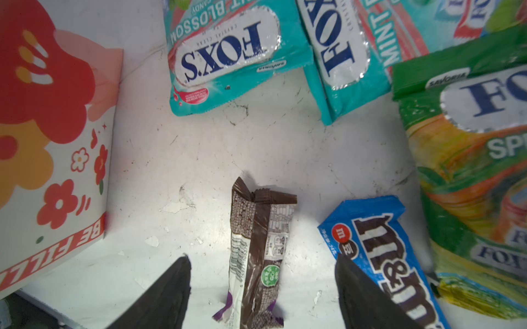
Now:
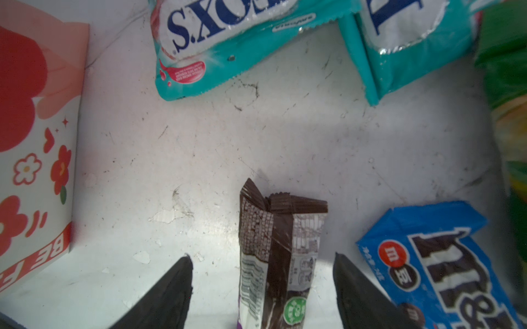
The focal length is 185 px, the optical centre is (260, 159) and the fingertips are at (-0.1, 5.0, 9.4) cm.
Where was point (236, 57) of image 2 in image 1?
[231, 87]
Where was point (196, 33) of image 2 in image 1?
[202, 69]
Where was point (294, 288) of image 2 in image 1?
[269, 257]
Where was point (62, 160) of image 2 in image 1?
[102, 157]
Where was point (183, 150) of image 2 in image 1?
[189, 155]
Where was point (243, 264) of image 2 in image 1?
[233, 242]
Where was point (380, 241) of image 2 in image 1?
[333, 224]
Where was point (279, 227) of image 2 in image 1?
[259, 213]
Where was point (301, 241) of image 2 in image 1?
[275, 223]
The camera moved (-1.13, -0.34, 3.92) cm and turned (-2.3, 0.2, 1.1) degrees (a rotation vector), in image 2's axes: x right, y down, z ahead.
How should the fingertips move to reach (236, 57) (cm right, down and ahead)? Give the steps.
In image 1: (231, 87)
Lens distortion: small
Corrected for the turn = (231, 87) rotated by (2.3, -0.2, -1.1) degrees = (228, 79)
Parallax in y = 79 - 57 = 22 px
Pixels from centre = 79 - 159 = -80 px
Depth = (focal length · move down - pixels from centre · move ahead) / parallax = (185 · (-0.34) - (-80) · 3.92) / 22 = (-62.9 - (-313.6)) / 22 = 250.7 / 22 = 11.4 cm
Right of the camera ≈ -1.5 cm
Down from the camera ≈ -5.9 cm
Offset = (right, down, depth) - fingertips = (-1.5, -5.9, 11.4) - (-0.1, 5.0, 9.4) = (-1.4, -10.9, 2.0) cm
Between the fingers? no
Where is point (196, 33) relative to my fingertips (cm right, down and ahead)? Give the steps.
In image 1: (202, 69)
Lens distortion: small
Corrected for the turn = (202, 69) rotated by (2.3, -0.2, -1.1) degrees = (198, 61)
Parallax in y = 61 - 33 = 28 px
Pixels from centre = 61 - 159 = -98 px
Depth = (focal length · move down - pixels from centre · move ahead) / parallax = (185 · (-0.34) - (-98) · 3.92) / 28 = (-62.9 - (-384.16)) / 28 = 321.26 / 28 = 11.5 cm
Right of the camera ≈ -4.0 cm
Down from the camera ≈ -7.3 cm
Offset = (right, down, depth) - fingertips = (-4.0, -7.3, 11.5) - (-0.1, 5.0, 9.4) = (-3.9, -12.3, 2.1) cm
Between the fingers? no
